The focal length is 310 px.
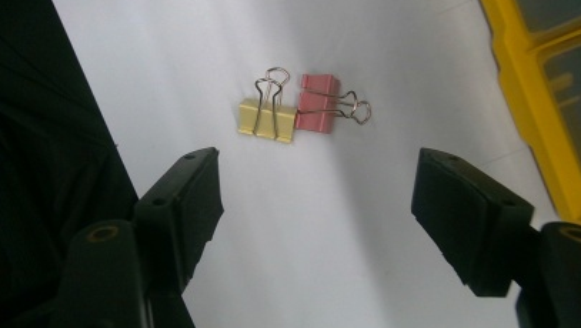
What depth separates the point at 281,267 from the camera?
25.7 centimetres

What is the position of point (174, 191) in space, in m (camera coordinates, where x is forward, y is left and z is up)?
(0.073, 0.027, -0.007)

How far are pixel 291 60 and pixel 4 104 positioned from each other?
28.8 cm

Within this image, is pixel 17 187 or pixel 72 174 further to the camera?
pixel 72 174

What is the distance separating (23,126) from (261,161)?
0.802ft

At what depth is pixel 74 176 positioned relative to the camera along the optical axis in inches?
12.12

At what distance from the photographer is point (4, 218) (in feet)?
0.878

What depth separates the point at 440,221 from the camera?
0.088 meters

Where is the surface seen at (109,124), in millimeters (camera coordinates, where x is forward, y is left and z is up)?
(252, 147, 32)

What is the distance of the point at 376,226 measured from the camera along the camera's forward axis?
0.822 ft

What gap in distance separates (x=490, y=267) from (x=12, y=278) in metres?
0.360

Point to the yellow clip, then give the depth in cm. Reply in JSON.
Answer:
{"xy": [267, 119], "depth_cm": 22.9}

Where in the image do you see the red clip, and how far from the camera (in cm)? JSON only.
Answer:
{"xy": [316, 114], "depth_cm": 22.7}

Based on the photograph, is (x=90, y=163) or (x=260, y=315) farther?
(x=90, y=163)

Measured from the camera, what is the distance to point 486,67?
0.234 metres

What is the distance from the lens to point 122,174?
325 mm

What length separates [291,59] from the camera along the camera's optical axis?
241 mm

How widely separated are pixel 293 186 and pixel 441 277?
14.2 cm
